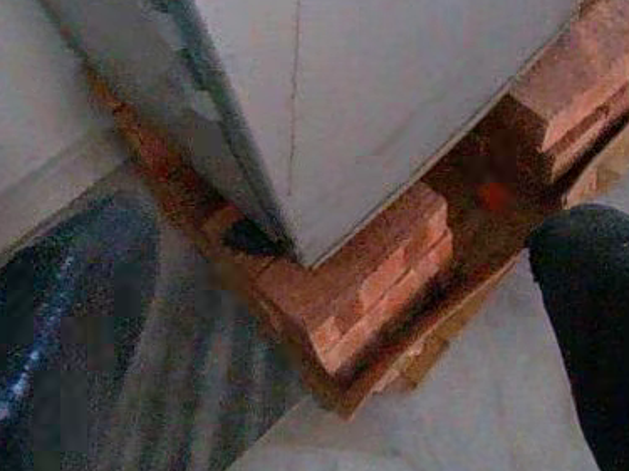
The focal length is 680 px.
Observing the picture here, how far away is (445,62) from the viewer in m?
0.614

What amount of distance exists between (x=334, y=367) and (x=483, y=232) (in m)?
0.266

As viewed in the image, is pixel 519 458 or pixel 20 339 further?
pixel 519 458

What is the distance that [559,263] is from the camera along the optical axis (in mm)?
98

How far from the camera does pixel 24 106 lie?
0.902 metres

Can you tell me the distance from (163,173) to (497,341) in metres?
0.453

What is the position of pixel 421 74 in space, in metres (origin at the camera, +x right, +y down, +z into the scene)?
(0.096, -0.144, 0.597)

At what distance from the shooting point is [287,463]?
806mm

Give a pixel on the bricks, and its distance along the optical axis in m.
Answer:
[386, 269], 0.703 m

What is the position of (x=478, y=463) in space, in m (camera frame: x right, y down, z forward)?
(0.180, 0.249, 0.770)

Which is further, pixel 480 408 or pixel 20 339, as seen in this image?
pixel 480 408

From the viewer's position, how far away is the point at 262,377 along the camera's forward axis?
0.857m

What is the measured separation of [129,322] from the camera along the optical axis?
0.296 ft

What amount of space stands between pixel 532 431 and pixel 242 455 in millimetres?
333

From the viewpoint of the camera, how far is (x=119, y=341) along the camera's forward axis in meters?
0.087

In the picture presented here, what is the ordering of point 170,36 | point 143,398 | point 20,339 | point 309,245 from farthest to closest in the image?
point 143,398 → point 309,245 → point 170,36 → point 20,339

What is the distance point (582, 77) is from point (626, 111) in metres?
0.122

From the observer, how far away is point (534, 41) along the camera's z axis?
2.382 ft
